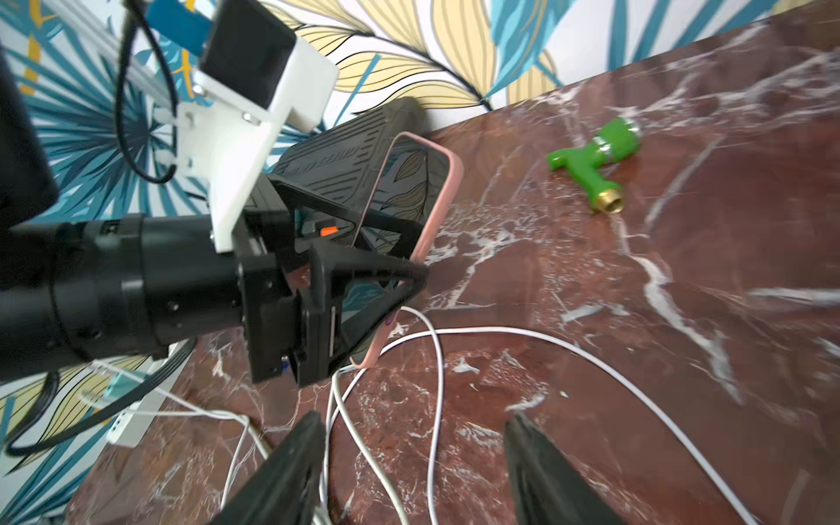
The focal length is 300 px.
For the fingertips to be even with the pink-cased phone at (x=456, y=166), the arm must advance 11.5 cm.
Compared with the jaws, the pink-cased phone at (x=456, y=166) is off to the right.
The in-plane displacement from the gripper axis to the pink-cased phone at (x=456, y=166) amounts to 2.4 cm right and 5.5 cm up.
